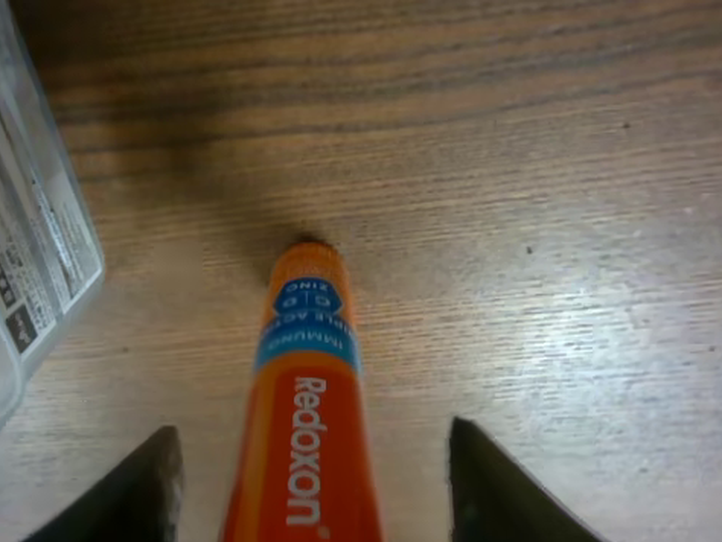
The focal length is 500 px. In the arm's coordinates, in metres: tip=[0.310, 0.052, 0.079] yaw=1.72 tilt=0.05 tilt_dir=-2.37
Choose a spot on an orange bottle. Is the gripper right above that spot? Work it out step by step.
Orange bottle: at (305, 503)
Going straight down, the gripper lands at: (294, 453)
Error right in the image ≈ 0.002 m
Error up in the image ≈ 0.005 m, after correcting for the viewing angle (in raw pixels, the point is below the landing spot)
Image right, in the arm's axes = (cos(yaw), sin(yaw)) = (cos(1.72), sin(1.72)) = (-0.149, 0.989)
Image up, in the arm's axes = (-sin(yaw), cos(yaw)) = (-0.989, -0.149)
Move = error right × image right + error up × image up = 0.002 × (-0.149, 0.989) + 0.005 × (-0.989, -0.149) = (-0.005, 0.001) m
Target = tip + move = (0.310, 0.052) + (-0.005, 0.001) = (0.305, 0.053) m
Distance to move = √((-0.005)² + 0.001²) = 0.005 m
Lined up (within 0.02 m)? 0.005 < 0.02, so yes
